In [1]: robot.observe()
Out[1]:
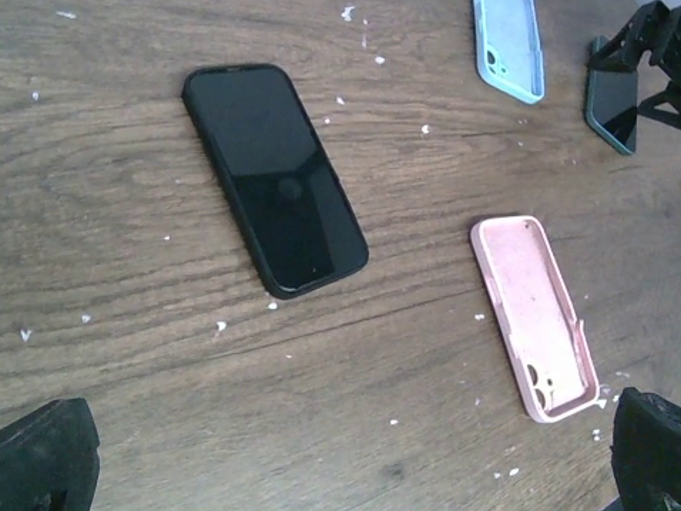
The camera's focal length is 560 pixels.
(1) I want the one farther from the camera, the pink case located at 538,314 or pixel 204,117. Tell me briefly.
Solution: Looks like the pink case located at 538,314.
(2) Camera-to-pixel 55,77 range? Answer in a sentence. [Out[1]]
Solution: Its depth is about 30.6cm.
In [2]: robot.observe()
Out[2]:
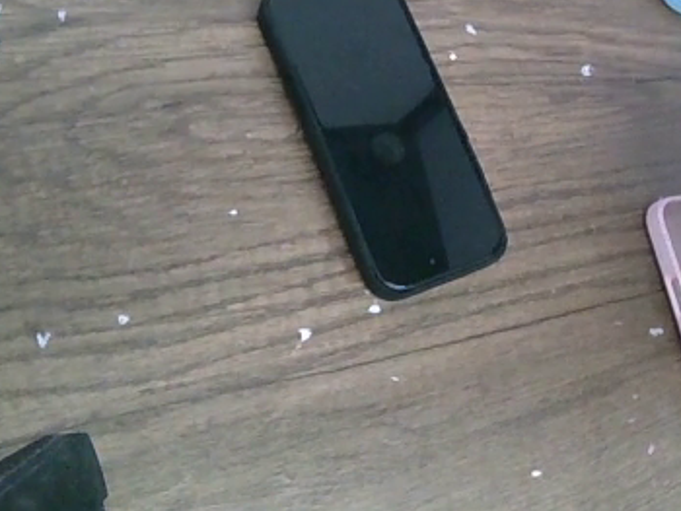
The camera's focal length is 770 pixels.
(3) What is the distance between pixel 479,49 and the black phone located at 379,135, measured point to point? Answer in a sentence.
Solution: I get 9.2cm.
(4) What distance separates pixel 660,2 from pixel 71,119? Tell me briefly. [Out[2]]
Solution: About 36.4cm.
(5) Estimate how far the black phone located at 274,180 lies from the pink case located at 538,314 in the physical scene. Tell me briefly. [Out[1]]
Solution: 23.2cm or so.
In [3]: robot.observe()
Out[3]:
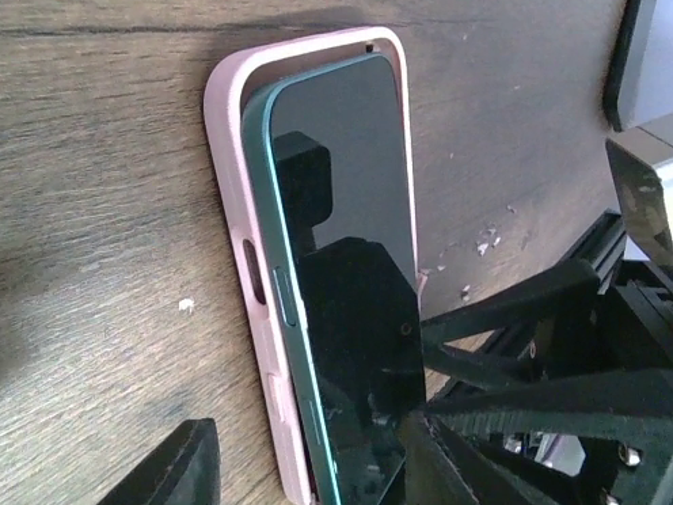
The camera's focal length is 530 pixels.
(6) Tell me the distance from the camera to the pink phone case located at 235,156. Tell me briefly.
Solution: Roughly 12.1cm from the viewpoint.
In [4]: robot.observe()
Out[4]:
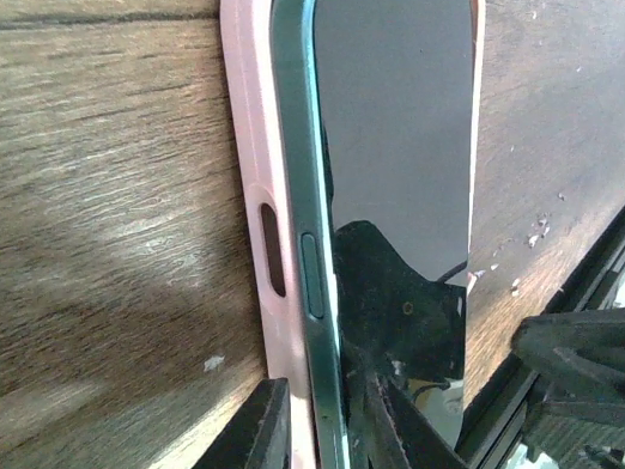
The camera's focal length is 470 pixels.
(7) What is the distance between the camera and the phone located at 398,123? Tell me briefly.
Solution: Close to 9.5cm.
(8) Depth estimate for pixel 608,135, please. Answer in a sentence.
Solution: The camera is 30.7cm from pixel 608,135.
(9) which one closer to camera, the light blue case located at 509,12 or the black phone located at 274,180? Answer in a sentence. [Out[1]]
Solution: The black phone is closest.
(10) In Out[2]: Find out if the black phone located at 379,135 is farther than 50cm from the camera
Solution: no
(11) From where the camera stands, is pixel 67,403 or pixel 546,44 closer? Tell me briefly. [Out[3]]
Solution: pixel 67,403
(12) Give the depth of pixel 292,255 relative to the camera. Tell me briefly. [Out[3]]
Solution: Depth: 13.0cm.
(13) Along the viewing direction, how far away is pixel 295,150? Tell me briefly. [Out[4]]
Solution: Looks like 7.8cm.
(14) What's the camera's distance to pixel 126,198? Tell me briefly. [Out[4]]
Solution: Depth: 7.4cm.
